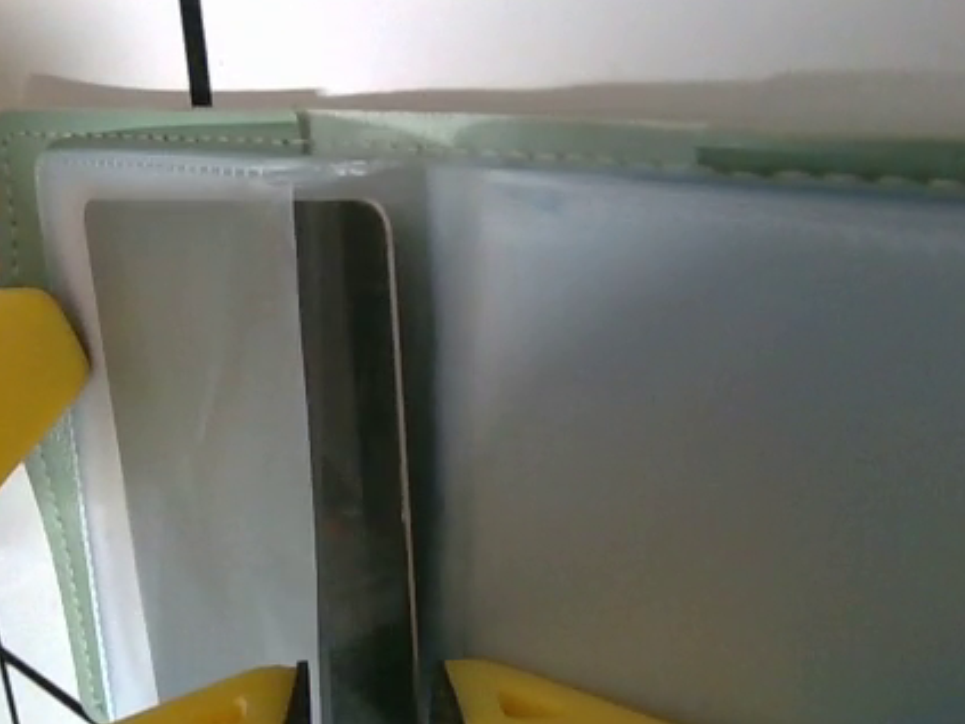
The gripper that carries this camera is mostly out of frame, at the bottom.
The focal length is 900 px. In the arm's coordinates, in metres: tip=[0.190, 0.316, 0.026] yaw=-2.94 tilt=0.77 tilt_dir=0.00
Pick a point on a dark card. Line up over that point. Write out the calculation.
Dark card: pixel (354, 505)
Spot straight below the gripper: (409, 684)
Error right in the image ≈ -0.007 m
Error up in the image ≈ 0.019 m
Image right, in the arm's axes = (cos(yaw), sin(yaw)) = (cos(-2.94), sin(-2.94)) = (-0.980, -0.200)
Image up, in the arm's axes = (-sin(yaw), cos(yaw)) = (0.200, -0.980)
Move = error right × image right + error up × image up = -0.007 × (-0.980, -0.200) + 0.019 × (0.200, -0.980) = (0.011, -0.017) m
Goal = tip + move = (0.190, 0.316) + (0.011, -0.017) = (0.201, 0.299) m
Length of the move = √(0.011² + (-0.017)²) = 0.02025 m
Already lined up (within 0.02 m)? 0.02025 ≥ 0.02, so no
